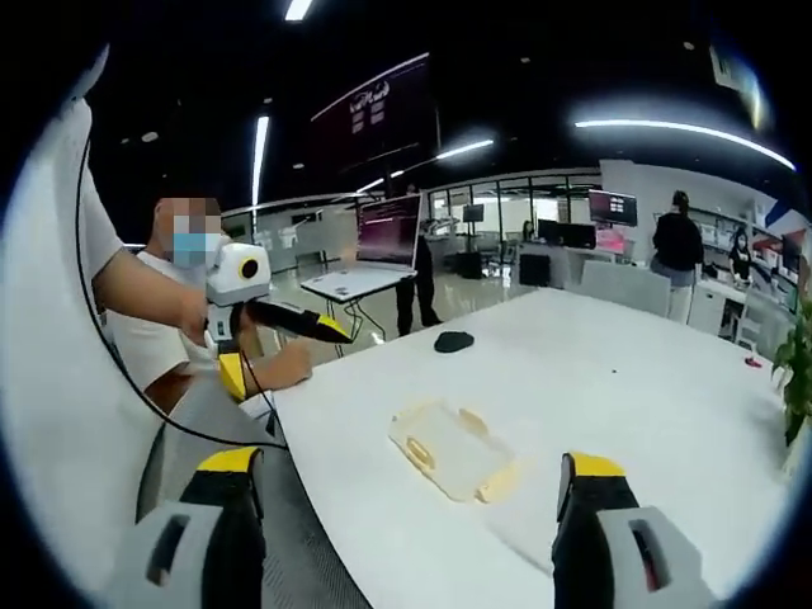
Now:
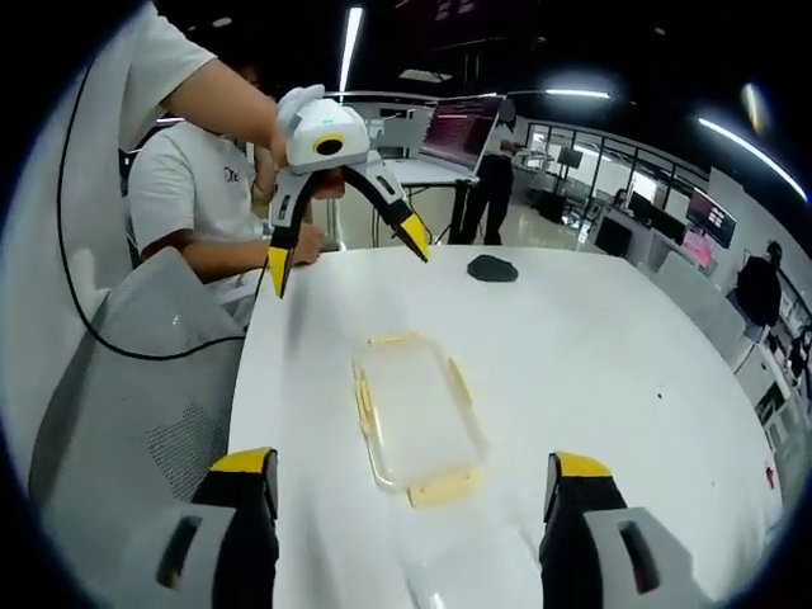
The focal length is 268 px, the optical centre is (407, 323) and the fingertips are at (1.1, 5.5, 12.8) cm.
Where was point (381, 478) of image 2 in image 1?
[454, 496]
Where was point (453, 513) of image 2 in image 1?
[513, 493]
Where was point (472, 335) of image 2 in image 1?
[464, 391]
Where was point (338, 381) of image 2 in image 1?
[385, 453]
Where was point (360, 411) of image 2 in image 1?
[418, 463]
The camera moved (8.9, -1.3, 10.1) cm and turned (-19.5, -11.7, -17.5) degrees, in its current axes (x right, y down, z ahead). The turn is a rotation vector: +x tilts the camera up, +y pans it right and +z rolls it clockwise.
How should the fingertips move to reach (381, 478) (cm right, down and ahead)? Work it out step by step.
Match in image 1: (454, 496)
Lens distortion: large, but it has little effect on this depth
With the camera's turn undone = (454, 496) rotated by (19.5, 11.7, 17.5) degrees = (465, 404)
Parallax in x = 465 - 381 = 84 px
Pixels from centre = 465 - 407 = 58 px
Depth = (focal length · move right - pixels from centre · move ahead) / parallax = (268 · 8.9 - 58 · 10.1) / 84 = (2385.2 - 585.8) / 84 = 1799.4 / 84 = 21.4 cm
Right of the camera ≈ -2.4 cm
Down from the camera ≈ 14.2 cm
From the fingertips = (right, down, depth) - fingertips = (-2.4, 14.2, 21.4) - (1.1, 5.5, 12.8) = (-3.5, 8.7, 8.6) cm
Between the fingers? no
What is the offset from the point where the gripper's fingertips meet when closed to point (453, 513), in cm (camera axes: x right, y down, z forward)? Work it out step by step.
Match in image 1: (513, 493)
Lens distortion: too large to triangulate
Depth by eye ≈ 18.5 cm
Right of the camera ≈ 4.0 cm
Down from the camera ≈ 16.3 cm
From the fingertips = (right, down, depth) - fingertips = (4.0, 16.3, 18.5) - (1.1, 5.5, 12.8) = (2.9, 10.8, 5.7) cm
Between the fingers? no
